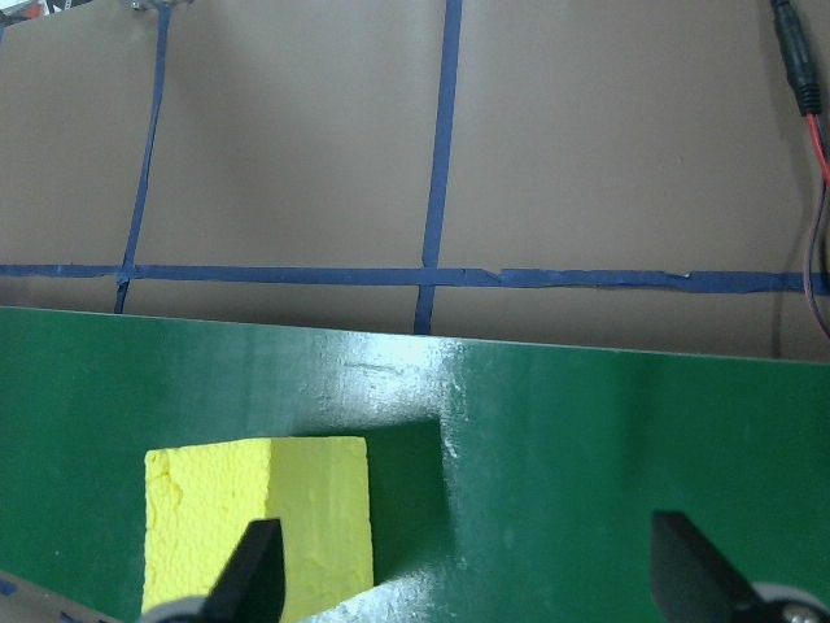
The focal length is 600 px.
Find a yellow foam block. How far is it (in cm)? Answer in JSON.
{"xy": [306, 480], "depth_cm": 22.4}
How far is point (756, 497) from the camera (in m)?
0.189
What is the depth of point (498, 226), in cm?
31.7
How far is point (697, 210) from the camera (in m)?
0.275
